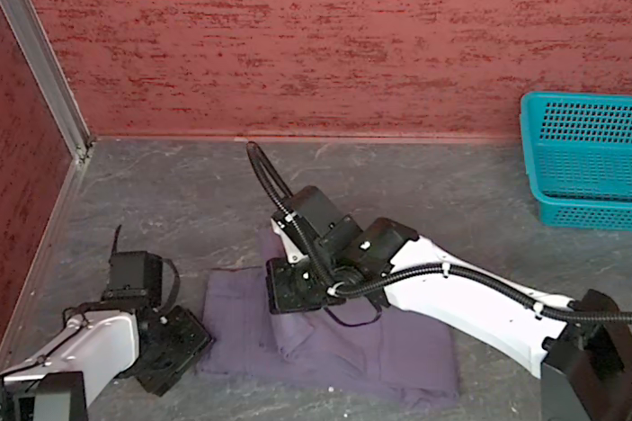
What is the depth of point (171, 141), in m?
1.253
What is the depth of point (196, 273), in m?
1.048
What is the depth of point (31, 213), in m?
1.107
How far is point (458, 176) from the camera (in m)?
1.190
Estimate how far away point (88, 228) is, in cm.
111.3
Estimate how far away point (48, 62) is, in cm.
110.7
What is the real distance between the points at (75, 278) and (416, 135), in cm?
66.2
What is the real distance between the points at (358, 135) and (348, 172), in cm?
10.9
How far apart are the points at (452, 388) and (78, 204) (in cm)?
72.4
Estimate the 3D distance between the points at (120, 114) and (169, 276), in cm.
37.2
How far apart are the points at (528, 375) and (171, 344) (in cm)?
50.2
